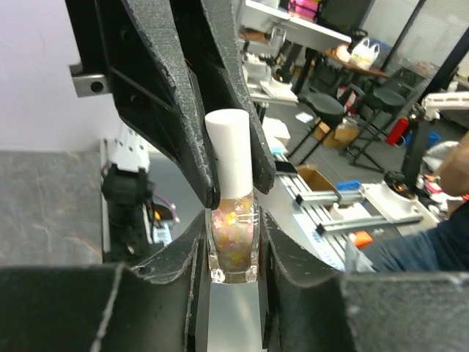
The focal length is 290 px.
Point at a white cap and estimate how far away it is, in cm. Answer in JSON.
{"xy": [227, 125], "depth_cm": 9.8}
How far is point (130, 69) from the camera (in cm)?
12.9
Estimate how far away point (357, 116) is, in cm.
366.3
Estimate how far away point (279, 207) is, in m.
0.785
